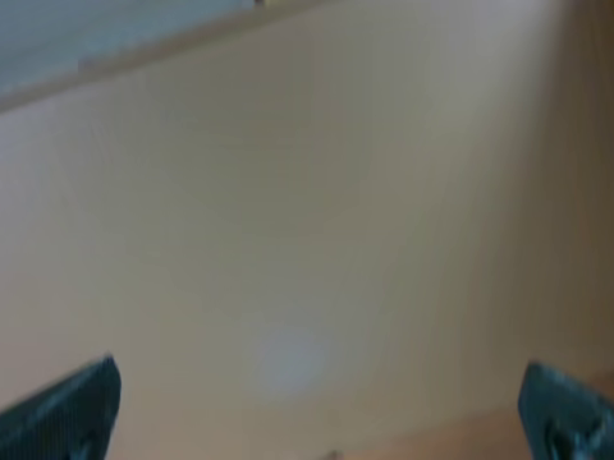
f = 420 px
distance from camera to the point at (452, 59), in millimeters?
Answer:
604 millimeters
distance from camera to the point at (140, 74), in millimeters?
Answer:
615 millimeters
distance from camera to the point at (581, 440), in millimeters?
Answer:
73 millimeters
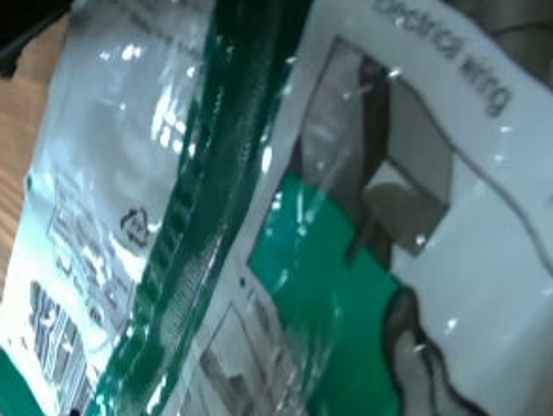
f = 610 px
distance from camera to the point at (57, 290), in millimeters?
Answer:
148 millimeters
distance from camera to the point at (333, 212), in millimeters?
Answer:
79 millimeters
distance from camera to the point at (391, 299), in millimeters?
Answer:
74 millimeters
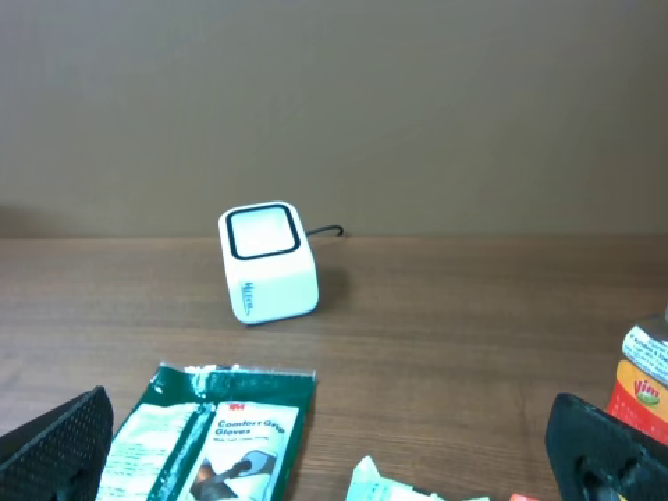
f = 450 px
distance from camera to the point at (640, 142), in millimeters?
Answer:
533 millimeters
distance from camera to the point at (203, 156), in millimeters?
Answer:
628 millimeters
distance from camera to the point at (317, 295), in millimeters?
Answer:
464 millimeters
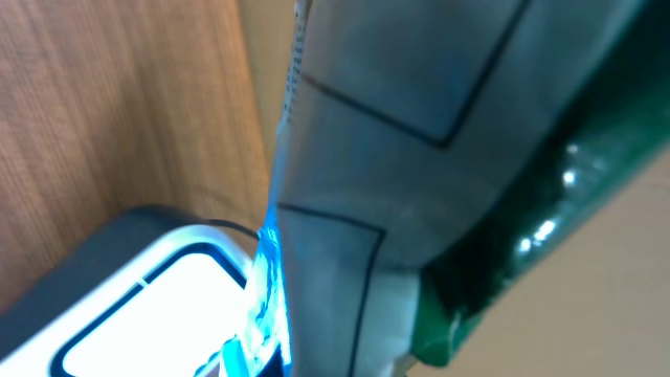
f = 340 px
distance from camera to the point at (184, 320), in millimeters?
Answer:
170 millimeters
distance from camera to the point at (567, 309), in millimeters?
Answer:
209 millimeters
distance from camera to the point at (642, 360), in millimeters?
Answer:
195 millimeters
